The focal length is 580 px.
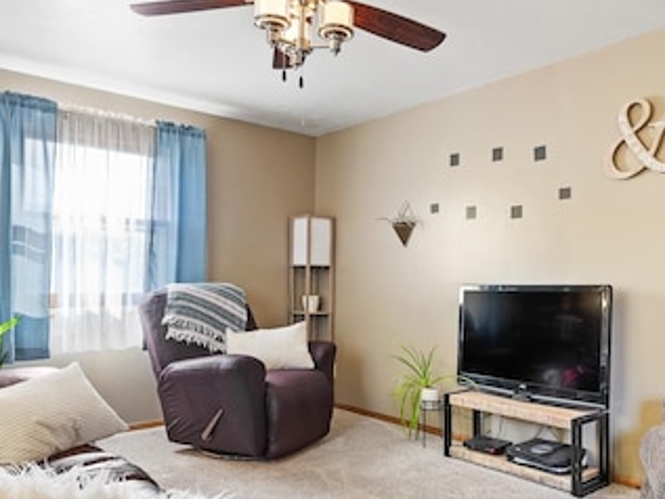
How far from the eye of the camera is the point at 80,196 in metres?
4.23

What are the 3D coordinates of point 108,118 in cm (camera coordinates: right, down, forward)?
(-159, -92, 438)

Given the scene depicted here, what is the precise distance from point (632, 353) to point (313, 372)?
1.98 metres

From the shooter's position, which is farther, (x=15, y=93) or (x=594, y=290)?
(x=15, y=93)

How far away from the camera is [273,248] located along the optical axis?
5.24 meters

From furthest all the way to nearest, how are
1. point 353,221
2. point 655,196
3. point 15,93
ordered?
point 353,221 > point 15,93 > point 655,196

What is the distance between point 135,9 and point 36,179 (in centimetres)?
206

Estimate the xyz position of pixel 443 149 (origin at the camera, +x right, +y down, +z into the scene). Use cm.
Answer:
(83, -72, 431)

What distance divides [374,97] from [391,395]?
2.30m

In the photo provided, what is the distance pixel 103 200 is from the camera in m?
4.32

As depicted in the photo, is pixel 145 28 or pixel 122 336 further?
pixel 122 336

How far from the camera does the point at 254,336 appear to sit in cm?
412

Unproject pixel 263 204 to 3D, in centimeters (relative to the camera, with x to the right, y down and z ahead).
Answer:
(-58, -37, 518)

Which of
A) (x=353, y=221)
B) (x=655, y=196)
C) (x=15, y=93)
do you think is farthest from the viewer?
(x=353, y=221)

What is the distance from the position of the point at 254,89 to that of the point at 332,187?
1.34m

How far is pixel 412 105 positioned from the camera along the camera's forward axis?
179 inches

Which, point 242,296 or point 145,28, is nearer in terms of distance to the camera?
point 145,28

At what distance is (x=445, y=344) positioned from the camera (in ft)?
13.8

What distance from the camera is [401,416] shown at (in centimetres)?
442

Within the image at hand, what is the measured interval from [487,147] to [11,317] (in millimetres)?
3331

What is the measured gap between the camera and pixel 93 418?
2194 millimetres

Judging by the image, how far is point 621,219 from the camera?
3210 mm

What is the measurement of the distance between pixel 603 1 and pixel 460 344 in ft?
7.06
